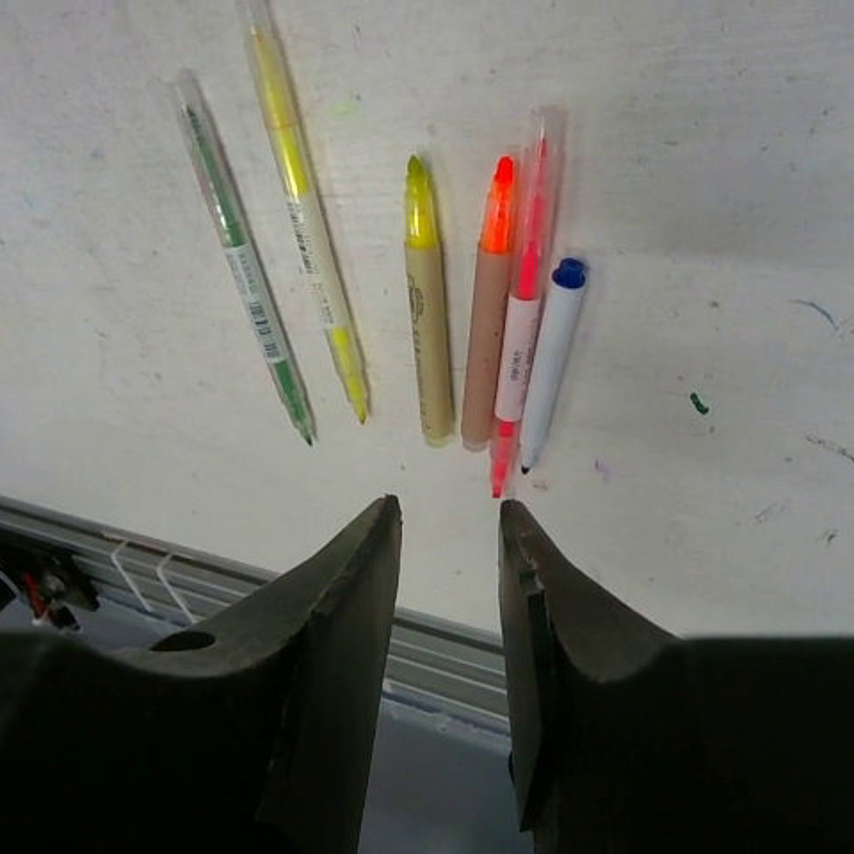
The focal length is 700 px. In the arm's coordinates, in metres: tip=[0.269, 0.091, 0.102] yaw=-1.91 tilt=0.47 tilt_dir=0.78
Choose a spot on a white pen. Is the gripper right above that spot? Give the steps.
White pen: at (566, 298)
Spot straight below the gripper: (578, 324)
Error right in the picture: about -0.003 m
Error up in the picture: about 0.011 m
Picture right, in the arm's axes = (cos(yaw), sin(yaw)) = (cos(-1.91), sin(-1.91)) = (-0.333, -0.943)
Picture up, in the arm's axes = (-sin(yaw), cos(yaw)) = (0.943, -0.333)
Move = error right * picture right + error up * picture up = -0.003 * (-0.333, -0.943) + 0.011 * (0.943, -0.333) = (0.011, -0.001) m
New position = tip + move = (0.269, 0.091) + (0.011, -0.001) = (0.280, 0.090) m
Length of the move = sqrt(0.011^2 + (-0.001)^2) = 0.011 m
Lined up (within 0.02 m)? 0.011 < 0.02, so yes
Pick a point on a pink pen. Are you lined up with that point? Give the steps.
Pink pen: at (545, 152)
Spot straight below the gripper: (578, 324)
Error right in the picture: about -0.014 m
Error up in the picture: about 0.050 m
Picture right, in the arm's axes = (cos(yaw), sin(yaw)) = (cos(-1.91), sin(-1.91)) = (-0.333, -0.943)
Picture up, in the arm's axes = (-sin(yaw), cos(yaw)) = (0.943, -0.333)
Move = error right * picture right + error up * picture up = -0.014 * (-0.333, -0.943) + 0.050 * (0.943, -0.333) = (0.052, -0.003) m
New position = tip + move = (0.269, 0.091) + (0.052, -0.003) = (0.321, 0.088) m
Length of the move = sqrt(0.052^2 + (-0.003)^2) = 0.052 m
Lined up (within 0.02 m)? 0.052 >= 0.02, so no
